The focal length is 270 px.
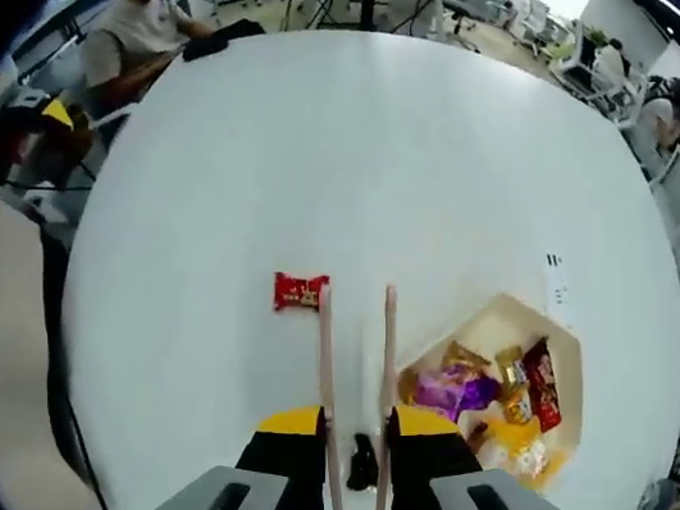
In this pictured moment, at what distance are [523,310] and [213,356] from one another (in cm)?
26.1

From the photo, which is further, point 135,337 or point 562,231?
point 562,231

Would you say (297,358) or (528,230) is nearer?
(297,358)

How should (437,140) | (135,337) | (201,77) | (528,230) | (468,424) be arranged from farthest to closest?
(201,77) > (437,140) > (528,230) > (135,337) > (468,424)

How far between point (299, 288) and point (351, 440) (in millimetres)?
126

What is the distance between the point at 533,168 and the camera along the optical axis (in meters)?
0.285

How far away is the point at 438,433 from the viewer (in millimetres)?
71

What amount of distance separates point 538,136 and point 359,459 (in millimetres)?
486

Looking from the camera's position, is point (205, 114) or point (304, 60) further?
point (304, 60)

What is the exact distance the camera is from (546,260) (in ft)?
0.770

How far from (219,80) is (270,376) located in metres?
0.420

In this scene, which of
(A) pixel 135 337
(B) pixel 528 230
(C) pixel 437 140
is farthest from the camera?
(C) pixel 437 140

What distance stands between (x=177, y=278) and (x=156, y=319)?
43 mm

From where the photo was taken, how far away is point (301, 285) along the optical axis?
0.680 ft

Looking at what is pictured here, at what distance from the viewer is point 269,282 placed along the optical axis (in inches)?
8.56

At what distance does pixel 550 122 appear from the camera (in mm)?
340

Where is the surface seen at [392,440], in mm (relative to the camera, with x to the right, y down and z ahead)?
(17, 61, 73)

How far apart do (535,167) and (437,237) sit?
0.213 metres

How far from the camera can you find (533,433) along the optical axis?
0.151 metres

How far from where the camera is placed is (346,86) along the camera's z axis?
0.319 m

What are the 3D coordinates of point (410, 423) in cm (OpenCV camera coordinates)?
(2.4, 5.9, 7.9)

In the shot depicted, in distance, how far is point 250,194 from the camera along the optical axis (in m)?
0.249

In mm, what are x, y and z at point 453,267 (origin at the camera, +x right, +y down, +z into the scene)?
(102, 10, 227)
